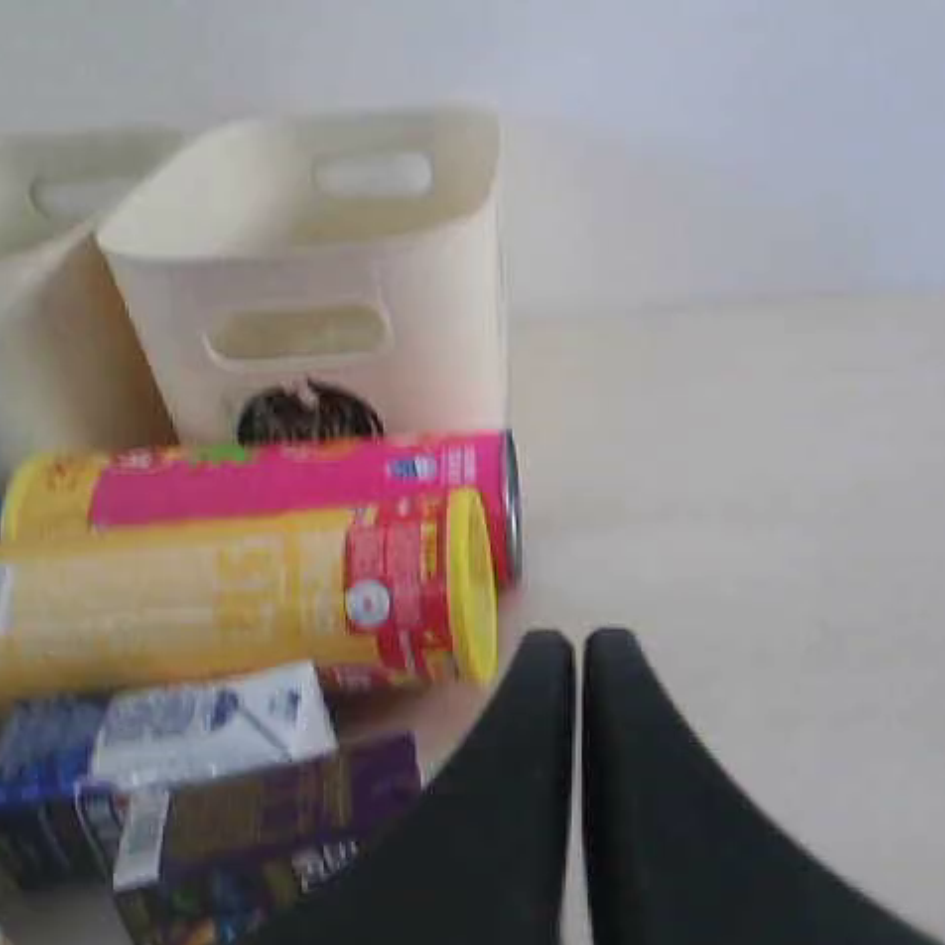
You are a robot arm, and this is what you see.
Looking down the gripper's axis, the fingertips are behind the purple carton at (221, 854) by 12.4cm.
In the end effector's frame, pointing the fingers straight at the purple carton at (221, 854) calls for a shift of 10.4cm to the left and 14.1cm down.
